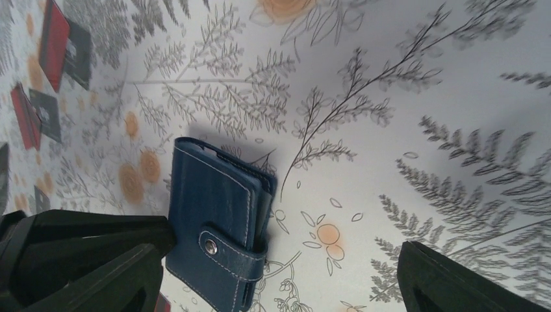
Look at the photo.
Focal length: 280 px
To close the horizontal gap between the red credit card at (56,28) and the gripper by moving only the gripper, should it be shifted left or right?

left

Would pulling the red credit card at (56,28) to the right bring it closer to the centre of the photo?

yes

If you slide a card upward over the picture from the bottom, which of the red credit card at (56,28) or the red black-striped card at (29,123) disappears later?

the red credit card

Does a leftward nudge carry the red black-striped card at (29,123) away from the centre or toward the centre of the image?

away from the centre

